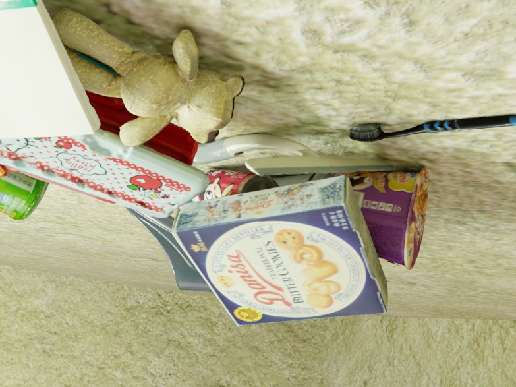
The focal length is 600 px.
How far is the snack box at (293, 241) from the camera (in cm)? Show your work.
Edges: (198, 271), (372, 239)
Real size ≈ 18.8 cm
Size in pixels = √((372 - 198)² + (271 - 239)²) = 177 px
Distance from the camera = focal length × real size / size in pixels = 600 × 18.8 / 177 = 63.7 cm
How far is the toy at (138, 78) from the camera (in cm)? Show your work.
Edges: (66, 50), (244, 82)
Real size ≈ 13.5 cm
Size in pixels = √((244 - 66)² + (82 - 50)²) = 181 px
Distance from the camera = focal length × real size / size in pixels = 600 × 13.5 / 181 = 44.8 cm
